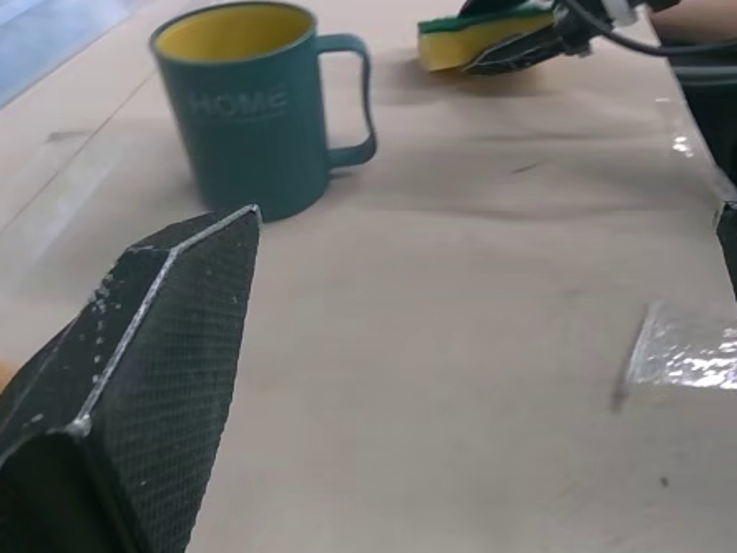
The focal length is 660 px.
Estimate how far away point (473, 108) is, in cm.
43.6
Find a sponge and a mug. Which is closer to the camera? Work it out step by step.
Sponge: pixel (450, 42), depth ~ 45.7 cm
Mug: pixel (239, 60), depth ~ 29.0 cm
Comparison: 29.0 < 45.7
Answer: mug
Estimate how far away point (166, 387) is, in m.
0.068
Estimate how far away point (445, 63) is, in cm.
46.6
